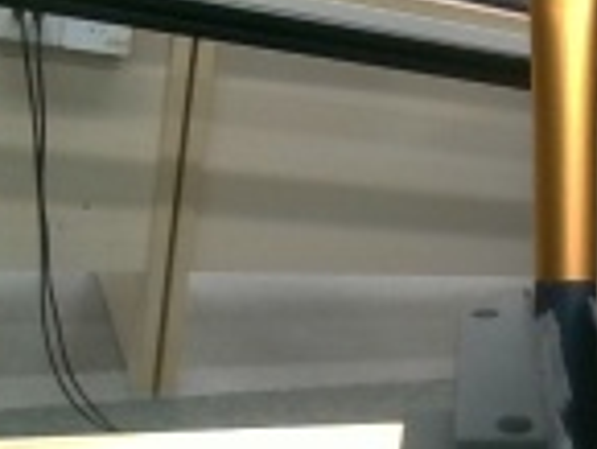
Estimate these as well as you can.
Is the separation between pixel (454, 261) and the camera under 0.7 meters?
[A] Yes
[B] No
B
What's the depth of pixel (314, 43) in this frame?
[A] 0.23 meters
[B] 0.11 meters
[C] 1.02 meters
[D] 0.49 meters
C
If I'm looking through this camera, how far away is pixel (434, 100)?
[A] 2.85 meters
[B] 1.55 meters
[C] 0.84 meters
B
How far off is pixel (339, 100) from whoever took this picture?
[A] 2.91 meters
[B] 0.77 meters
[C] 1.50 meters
C
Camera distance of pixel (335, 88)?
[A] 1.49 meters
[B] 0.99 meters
A
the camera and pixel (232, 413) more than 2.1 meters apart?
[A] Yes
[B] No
B
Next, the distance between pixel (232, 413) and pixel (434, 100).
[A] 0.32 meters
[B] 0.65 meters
B
